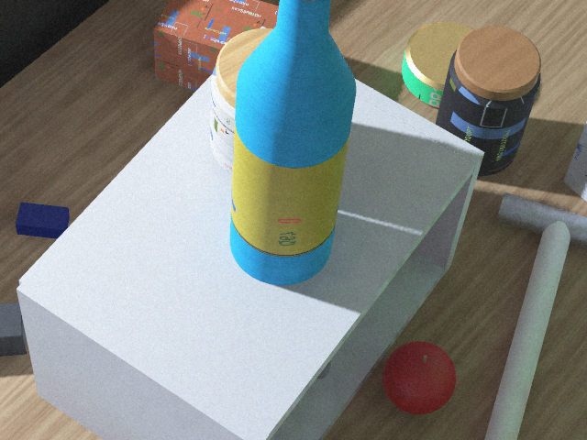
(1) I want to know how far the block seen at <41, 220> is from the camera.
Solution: 1.24 m.
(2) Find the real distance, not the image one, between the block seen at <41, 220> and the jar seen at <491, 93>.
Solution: 0.40 m.
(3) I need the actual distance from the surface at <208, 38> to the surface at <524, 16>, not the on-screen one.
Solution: 0.34 m.
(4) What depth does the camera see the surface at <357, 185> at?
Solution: 1.09 m.
